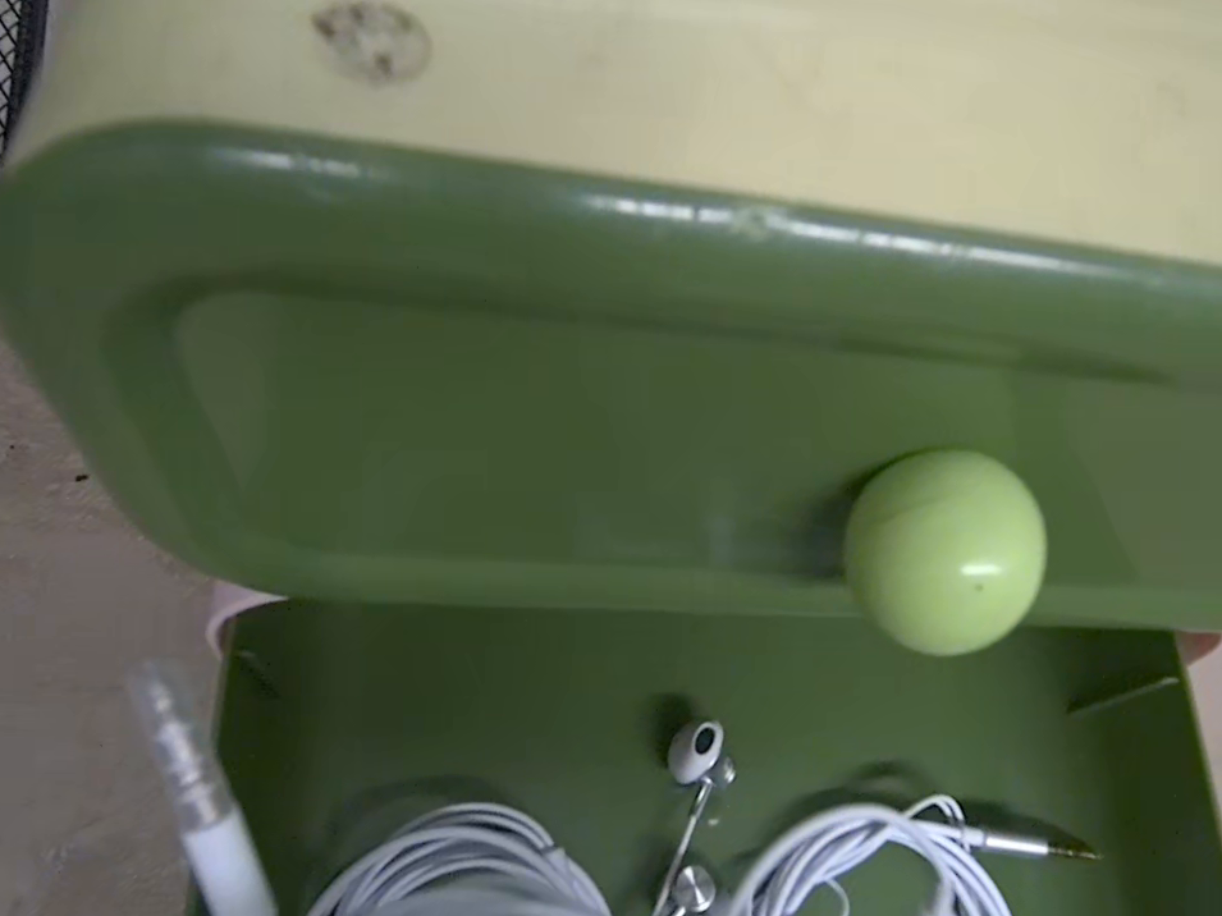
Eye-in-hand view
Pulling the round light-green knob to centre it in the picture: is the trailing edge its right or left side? right
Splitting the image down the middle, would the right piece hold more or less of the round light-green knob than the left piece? more
